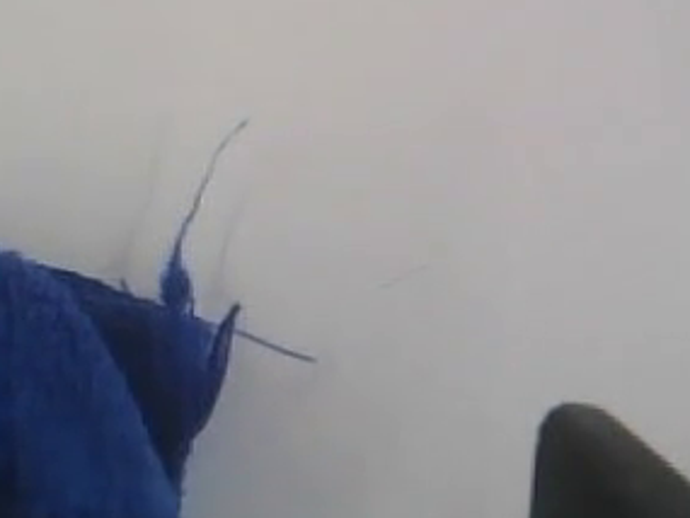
The picture puts the spot at pixel (x=313, y=250) at a depth of 208 mm.
The spot at pixel (x=686, y=20) has a depth from the camera of 227 mm.
The spot at pixel (x=260, y=243) sits 208 mm from the camera.
By my estimate, the spot at pixel (x=194, y=461) is 194 mm from the camera.
The estimated depth of the spot at pixel (x=456, y=54) from the camera is 222 mm.
The camera's distance to the spot at pixel (x=328, y=412) comes out to 198 mm.
